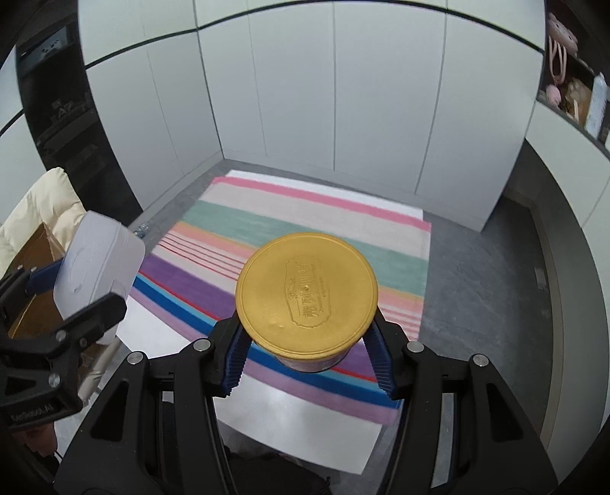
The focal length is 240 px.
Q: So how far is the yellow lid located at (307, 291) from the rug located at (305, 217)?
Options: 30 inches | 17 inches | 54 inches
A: 17 inches
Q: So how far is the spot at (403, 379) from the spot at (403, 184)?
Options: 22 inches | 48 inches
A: 48 inches
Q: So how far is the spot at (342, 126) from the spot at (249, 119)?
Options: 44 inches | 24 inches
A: 24 inches
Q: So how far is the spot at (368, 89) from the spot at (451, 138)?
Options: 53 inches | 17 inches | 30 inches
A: 17 inches
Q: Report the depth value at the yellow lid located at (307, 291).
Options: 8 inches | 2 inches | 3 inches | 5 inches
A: 3 inches
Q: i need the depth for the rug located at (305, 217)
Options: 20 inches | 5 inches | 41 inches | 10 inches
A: 20 inches
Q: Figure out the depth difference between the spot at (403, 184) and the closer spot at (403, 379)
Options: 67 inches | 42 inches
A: 42 inches
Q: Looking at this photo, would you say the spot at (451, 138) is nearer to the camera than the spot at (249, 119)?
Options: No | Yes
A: Yes
